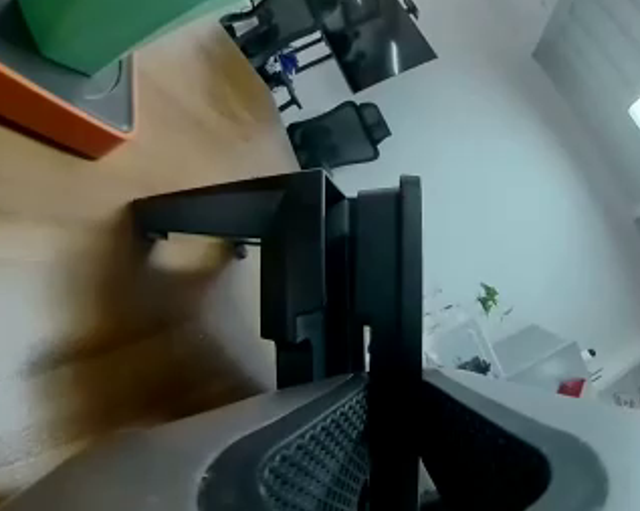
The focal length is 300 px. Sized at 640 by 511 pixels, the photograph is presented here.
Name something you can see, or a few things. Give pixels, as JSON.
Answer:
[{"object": "handset", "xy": [378, 263]}]

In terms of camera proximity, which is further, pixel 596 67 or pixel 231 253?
pixel 596 67

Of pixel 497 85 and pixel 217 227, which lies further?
pixel 497 85

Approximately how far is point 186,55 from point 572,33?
2.564 m

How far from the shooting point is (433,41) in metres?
1.896

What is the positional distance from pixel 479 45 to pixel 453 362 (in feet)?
7.559

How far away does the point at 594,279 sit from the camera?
1.548 metres

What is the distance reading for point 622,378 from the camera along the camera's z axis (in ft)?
4.295

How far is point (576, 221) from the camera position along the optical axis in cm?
159.7

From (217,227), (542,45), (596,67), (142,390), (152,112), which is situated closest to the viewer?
(142,390)

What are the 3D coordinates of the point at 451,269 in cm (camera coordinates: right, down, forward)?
(81.8, 10.5, 180.5)

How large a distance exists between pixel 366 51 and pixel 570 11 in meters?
1.516

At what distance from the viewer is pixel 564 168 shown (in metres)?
1.628

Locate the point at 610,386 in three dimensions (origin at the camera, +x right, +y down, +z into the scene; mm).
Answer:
(1731, 910, 1330)

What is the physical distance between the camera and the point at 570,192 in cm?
161.3

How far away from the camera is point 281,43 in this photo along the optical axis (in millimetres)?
1369

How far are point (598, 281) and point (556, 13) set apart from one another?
1.904m

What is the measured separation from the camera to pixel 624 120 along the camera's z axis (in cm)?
128.1
